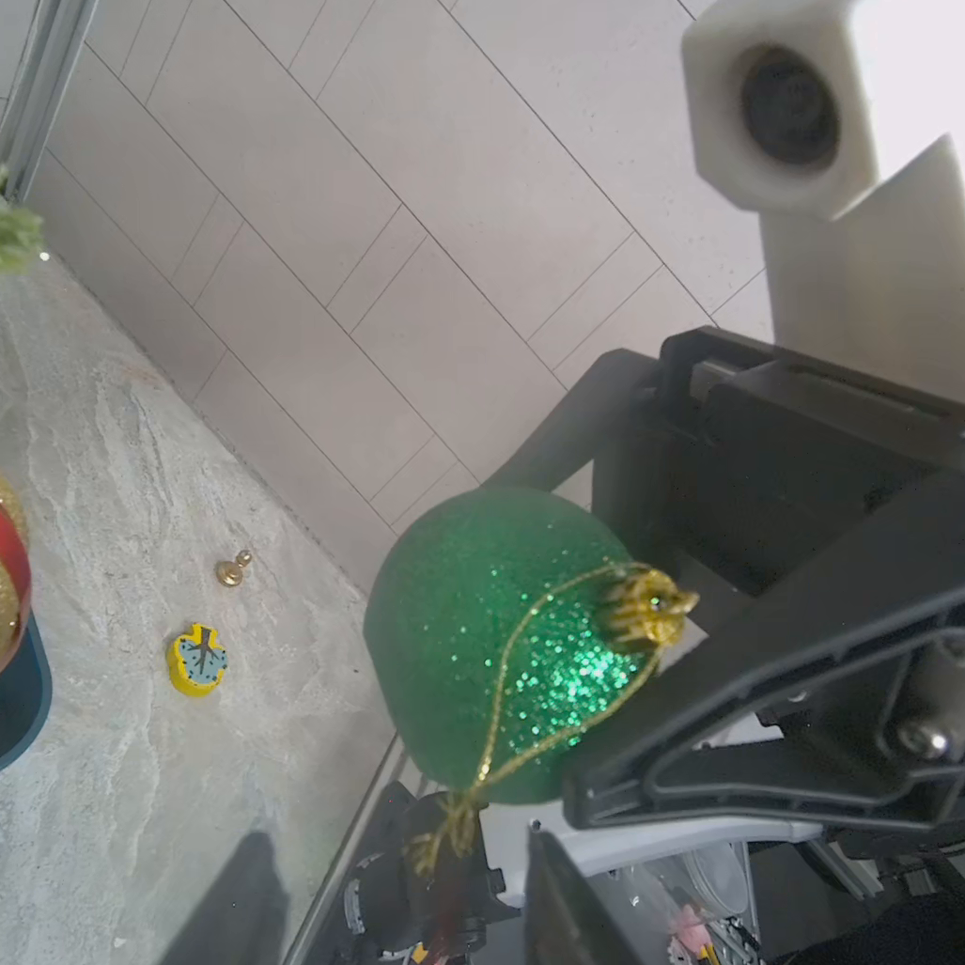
Set the gripper width for the green glitter ornament at pixel <511, 587>: how wide is it in millimeters? Reply in plain English.
The breadth of the green glitter ornament at pixel <511, 587> is about 47 millimeters.
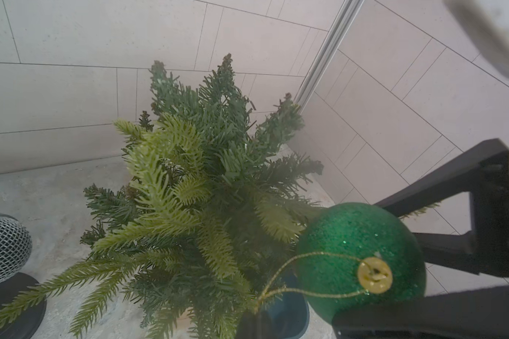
Set the gripper width for the yellow disc at pixel <373, 271>: how wide is it in millimeters? Reply in plain English.
The breadth of the yellow disc at pixel <373, 271> is about 13 millimeters.
